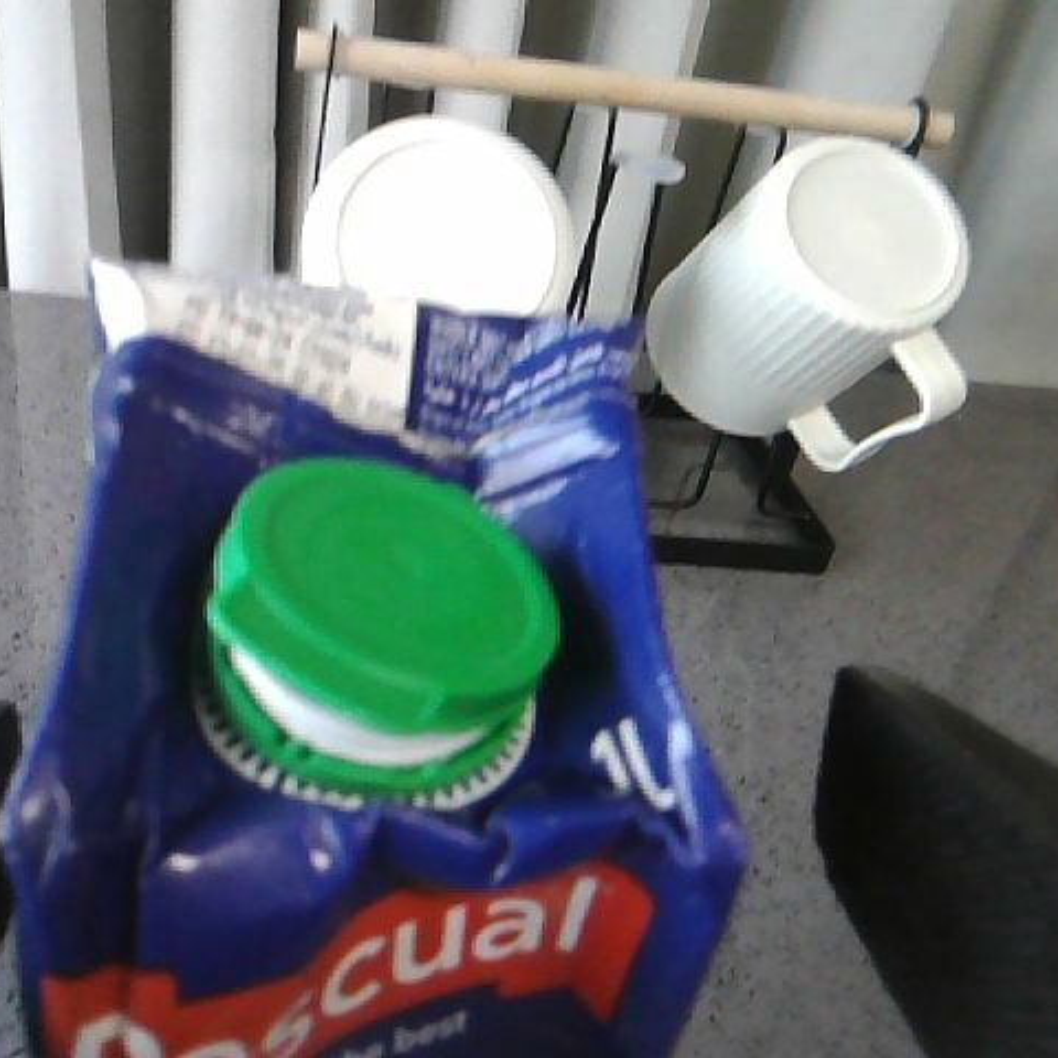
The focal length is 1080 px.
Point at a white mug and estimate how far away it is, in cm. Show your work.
Pixel: (832, 270)
Edge pixels: (728, 430), (948, 198)
Size in pixels = √((948 - 728)² + (430 - 198)²) = 320 px
True size ≈ 11.2 cm
Depth = focal length × true size / size in pixels = 1080 × 11.2 / 320 = 37.8 cm
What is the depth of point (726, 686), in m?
0.38
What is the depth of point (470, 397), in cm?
12.7
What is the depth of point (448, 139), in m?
0.34
